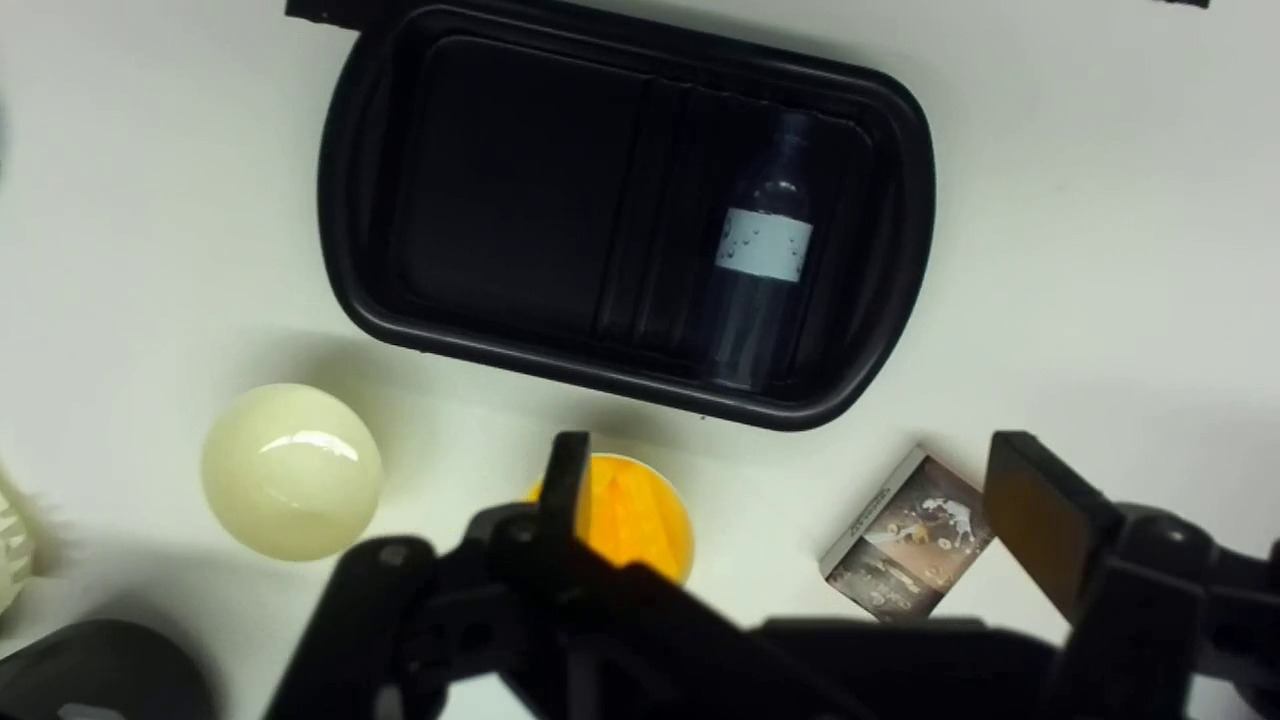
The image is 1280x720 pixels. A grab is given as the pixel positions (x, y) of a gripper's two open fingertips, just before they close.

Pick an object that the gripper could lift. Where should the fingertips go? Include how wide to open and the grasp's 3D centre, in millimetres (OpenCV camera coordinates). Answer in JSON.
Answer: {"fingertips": [[263, 378], [372, 530]], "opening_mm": 90, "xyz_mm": [-157, 46, 356]}

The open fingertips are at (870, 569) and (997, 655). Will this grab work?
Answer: No

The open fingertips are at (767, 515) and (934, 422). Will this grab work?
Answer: No

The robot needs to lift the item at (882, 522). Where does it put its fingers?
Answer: [[843, 487], [968, 581]]

